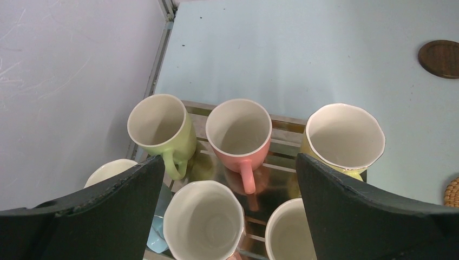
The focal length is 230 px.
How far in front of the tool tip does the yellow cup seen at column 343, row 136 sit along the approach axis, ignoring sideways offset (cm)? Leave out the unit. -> 10.6
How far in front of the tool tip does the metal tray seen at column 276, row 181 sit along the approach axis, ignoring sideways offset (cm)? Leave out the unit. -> 8.7
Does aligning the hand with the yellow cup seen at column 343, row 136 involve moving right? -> yes
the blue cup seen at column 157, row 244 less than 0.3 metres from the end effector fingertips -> yes
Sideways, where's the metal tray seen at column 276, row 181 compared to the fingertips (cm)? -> 7.0 to the right
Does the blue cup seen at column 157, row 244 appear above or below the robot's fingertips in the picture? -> below
